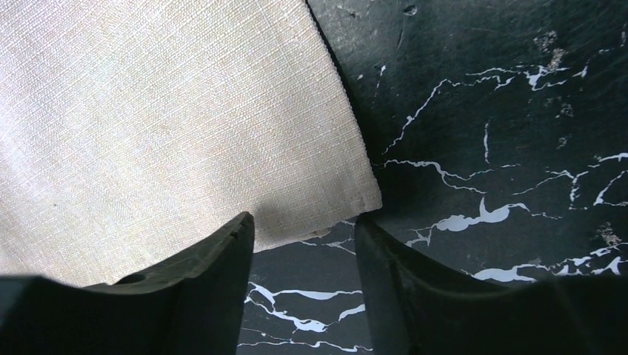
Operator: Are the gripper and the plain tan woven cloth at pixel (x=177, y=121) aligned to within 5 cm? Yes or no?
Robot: No.
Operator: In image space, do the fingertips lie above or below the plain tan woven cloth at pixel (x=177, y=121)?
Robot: Below.
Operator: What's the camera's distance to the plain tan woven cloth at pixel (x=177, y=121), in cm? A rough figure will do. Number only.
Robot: 15
